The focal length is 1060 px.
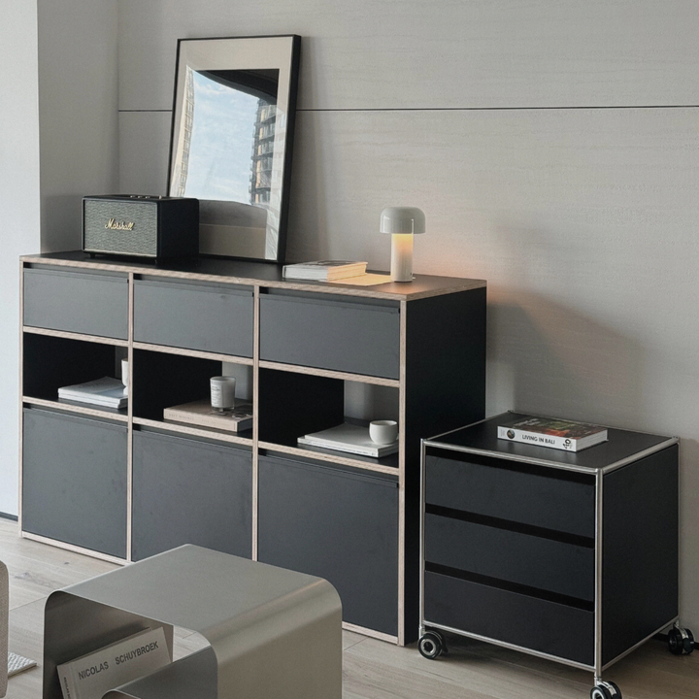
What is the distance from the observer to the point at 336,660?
7.45 ft

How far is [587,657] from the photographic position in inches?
107

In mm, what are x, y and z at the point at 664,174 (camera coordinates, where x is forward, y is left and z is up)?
(2953, -881, 490)

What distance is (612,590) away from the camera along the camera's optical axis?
9.00ft

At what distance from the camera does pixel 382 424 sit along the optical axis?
3.15 m

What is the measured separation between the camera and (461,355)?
3.17 m

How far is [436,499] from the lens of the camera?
9.64 ft

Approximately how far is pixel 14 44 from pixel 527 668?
2782 mm

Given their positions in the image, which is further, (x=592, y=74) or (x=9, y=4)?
(x=9, y=4)

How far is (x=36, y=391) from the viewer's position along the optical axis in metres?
3.86

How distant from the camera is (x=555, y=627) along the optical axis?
2.77 m

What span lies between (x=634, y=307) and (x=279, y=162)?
4.27ft

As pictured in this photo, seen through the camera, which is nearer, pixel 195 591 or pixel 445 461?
pixel 195 591

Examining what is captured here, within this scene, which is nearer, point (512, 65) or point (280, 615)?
point (280, 615)

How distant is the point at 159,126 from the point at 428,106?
3.79ft

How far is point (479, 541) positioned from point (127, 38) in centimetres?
239

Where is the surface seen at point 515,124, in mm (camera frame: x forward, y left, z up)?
(3182, -502, 677)

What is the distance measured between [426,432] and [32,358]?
159cm

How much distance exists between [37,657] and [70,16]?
228 cm

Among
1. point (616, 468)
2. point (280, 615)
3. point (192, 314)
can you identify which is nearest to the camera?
point (280, 615)

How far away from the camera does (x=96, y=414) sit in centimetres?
370

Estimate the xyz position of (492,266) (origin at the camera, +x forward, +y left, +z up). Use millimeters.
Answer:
(3285, -446, 258)

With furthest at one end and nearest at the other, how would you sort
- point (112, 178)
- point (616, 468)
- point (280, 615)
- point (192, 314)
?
point (112, 178)
point (192, 314)
point (616, 468)
point (280, 615)
